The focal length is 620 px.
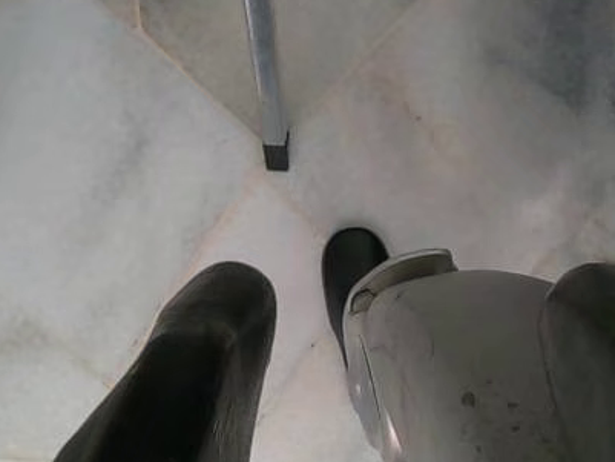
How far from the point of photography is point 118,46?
0.618m

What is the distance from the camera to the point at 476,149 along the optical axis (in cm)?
61.0

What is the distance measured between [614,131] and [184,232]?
44.3cm

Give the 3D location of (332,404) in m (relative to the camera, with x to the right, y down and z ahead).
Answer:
(0.025, 0.177, 0.618)

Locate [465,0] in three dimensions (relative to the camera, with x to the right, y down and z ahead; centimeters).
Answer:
(15.5, -22.5, 60.7)

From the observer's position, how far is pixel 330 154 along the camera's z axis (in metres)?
0.614

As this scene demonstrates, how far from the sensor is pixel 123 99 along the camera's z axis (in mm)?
619

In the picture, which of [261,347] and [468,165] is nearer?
[261,347]

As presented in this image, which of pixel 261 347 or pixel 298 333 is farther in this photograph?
pixel 298 333

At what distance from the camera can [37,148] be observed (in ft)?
2.048

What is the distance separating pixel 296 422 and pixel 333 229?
20.0 centimetres

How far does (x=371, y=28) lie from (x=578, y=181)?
258 millimetres

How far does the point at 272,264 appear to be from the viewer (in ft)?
2.031

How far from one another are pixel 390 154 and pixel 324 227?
9.8 cm

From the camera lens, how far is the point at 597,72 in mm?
603

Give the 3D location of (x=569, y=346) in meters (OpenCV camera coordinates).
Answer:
(0.038, 0.017, 0.086)

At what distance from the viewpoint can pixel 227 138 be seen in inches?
24.25

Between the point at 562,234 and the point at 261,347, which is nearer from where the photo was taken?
the point at 261,347

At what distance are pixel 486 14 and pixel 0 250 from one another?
1.742 feet

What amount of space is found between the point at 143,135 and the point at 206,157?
0.064 m

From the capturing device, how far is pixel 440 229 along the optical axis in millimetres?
613
